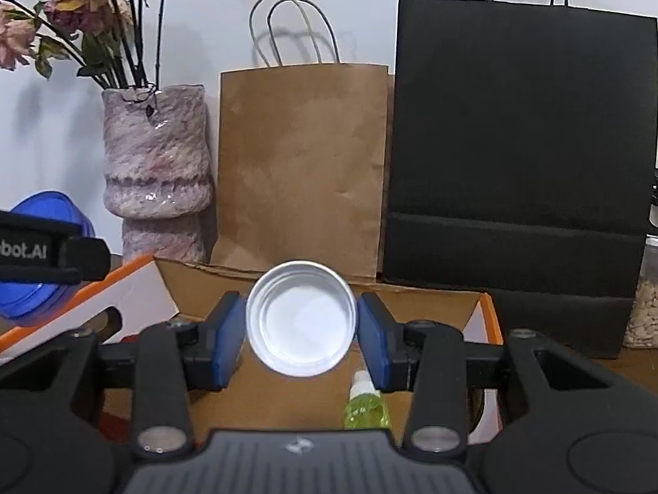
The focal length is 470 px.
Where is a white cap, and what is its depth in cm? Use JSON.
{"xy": [301, 310], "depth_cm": 15.1}
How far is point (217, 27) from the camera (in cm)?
55.9
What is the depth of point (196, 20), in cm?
56.7
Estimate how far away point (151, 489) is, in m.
0.045
